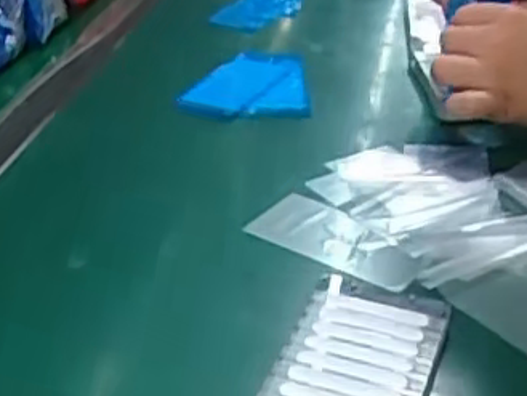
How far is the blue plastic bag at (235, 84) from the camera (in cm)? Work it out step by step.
Endpoints: (178, 98), (308, 95)
Real size ≈ 10.4 cm
Size in the image = √((308 - 178)² + (98 - 95)²) = 130 px
Focal length ≈ 930 px
Distance from the camera = focal length · real size / size in the image = 930 · 10.4 / 130 = 74.4 cm
